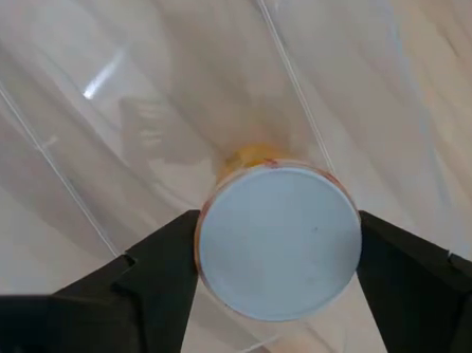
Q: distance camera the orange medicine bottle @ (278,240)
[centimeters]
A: 8.9
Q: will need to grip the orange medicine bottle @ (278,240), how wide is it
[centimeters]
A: 4.5
